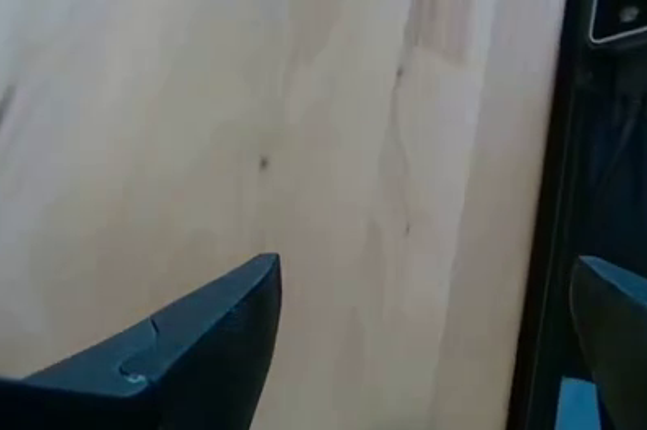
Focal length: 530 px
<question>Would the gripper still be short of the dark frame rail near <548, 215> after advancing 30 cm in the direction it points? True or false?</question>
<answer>false</answer>
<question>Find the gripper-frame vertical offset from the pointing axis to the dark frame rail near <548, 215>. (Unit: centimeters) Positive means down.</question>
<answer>5.3</answer>
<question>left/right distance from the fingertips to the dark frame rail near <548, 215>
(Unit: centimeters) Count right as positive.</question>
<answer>8.7</answer>
